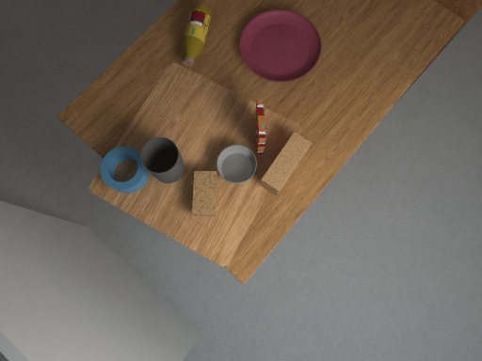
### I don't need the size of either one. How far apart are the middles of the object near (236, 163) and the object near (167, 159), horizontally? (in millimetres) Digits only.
183

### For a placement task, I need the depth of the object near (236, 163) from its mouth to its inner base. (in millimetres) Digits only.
37

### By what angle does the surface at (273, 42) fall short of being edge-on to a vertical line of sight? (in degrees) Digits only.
90

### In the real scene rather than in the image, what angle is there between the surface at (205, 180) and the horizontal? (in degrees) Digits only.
0

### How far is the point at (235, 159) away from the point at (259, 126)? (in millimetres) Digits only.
148

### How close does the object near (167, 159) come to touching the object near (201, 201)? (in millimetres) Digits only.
32

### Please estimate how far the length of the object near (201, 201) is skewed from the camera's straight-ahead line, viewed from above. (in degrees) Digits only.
3

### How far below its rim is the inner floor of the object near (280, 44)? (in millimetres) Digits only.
20

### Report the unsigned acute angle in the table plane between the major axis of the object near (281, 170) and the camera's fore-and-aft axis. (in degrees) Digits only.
36

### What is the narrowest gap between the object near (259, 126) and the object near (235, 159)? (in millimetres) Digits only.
13

